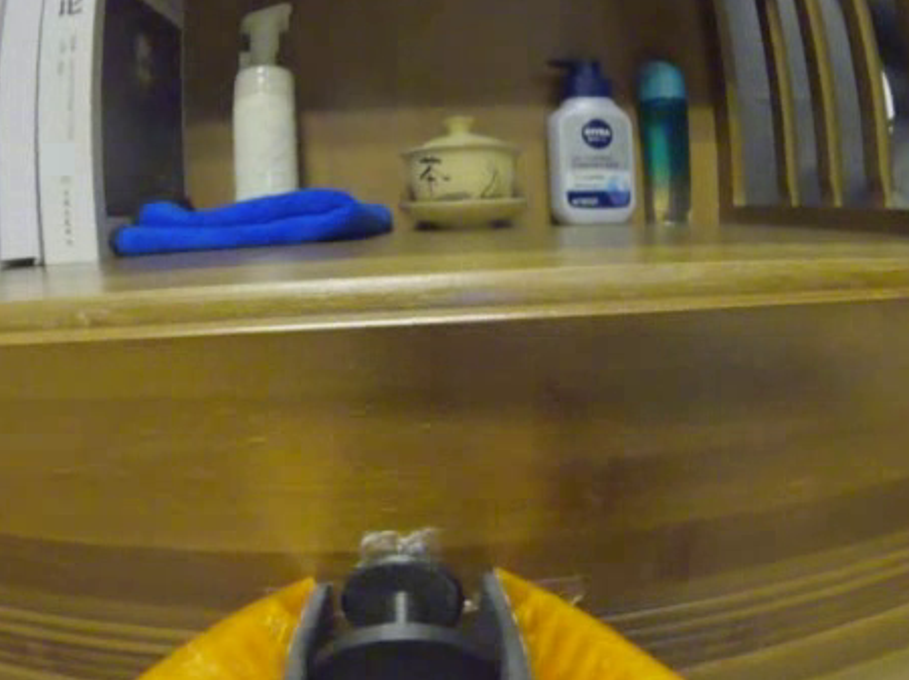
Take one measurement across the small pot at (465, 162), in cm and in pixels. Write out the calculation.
Physical size: about 7.1 cm
Edge pixels: (404, 161), (515, 155)
Size in the image = sqrt((515 - 404)^2 + (161 - 155)^2) = 111 px
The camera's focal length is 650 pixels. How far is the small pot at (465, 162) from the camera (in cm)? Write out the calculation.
Depth = focal length * physical size / size in the image = 650 * 7.1 / 111 = 41.6 cm
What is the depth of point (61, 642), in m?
0.140
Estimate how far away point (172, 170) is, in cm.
43.1
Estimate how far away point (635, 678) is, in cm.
8.9
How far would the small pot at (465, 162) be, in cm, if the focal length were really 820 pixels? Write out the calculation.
Depth = focal length * physical size / size in the image = 820 * 7.1 / 111 = 52.5 cm
